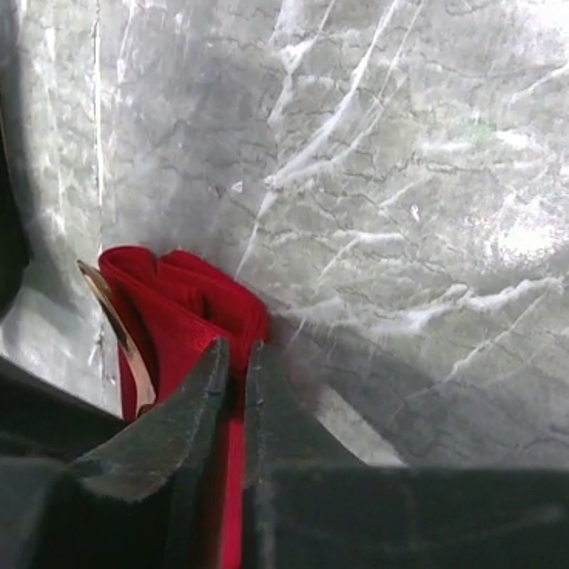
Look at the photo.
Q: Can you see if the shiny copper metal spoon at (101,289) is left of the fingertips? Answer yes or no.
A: yes
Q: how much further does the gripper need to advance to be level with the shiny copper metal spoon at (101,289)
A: 1.3 in forward.
